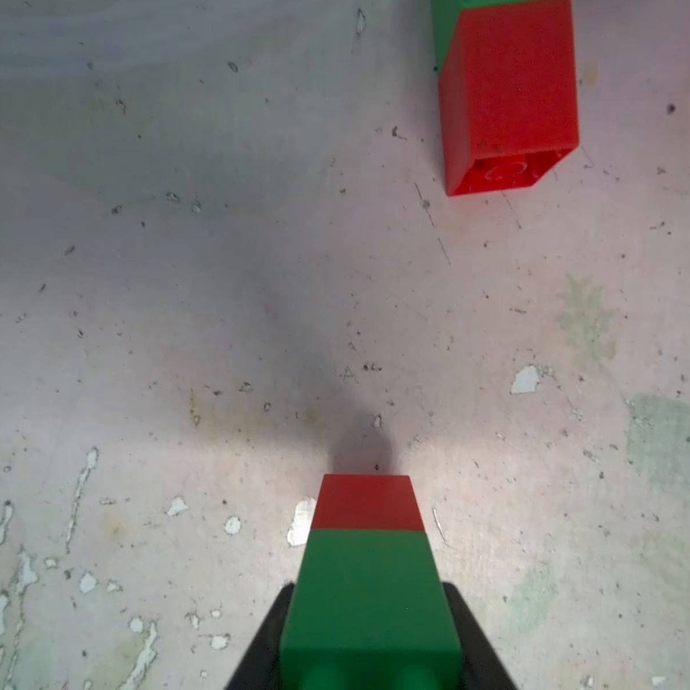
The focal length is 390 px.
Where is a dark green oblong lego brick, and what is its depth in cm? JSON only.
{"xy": [370, 631], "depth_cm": 6.6}
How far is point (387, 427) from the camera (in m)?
0.150
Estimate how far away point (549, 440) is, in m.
0.152
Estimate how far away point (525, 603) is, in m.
0.159
